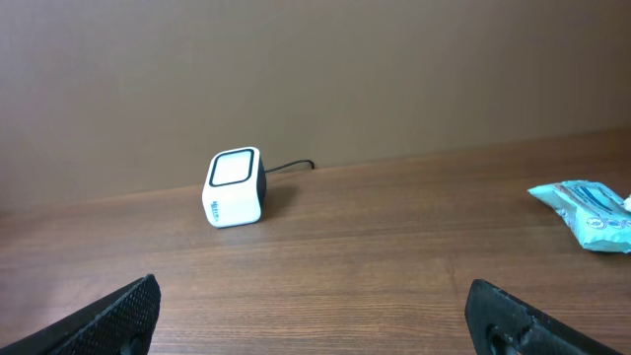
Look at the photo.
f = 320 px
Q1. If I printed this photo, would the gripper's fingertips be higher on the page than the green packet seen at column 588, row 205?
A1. No

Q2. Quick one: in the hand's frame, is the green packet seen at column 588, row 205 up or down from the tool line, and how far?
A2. Down 3.8 inches

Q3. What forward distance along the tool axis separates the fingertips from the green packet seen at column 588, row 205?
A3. 8.8 inches

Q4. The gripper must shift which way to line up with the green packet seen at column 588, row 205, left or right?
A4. Right

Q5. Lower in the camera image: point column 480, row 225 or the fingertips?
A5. The fingertips

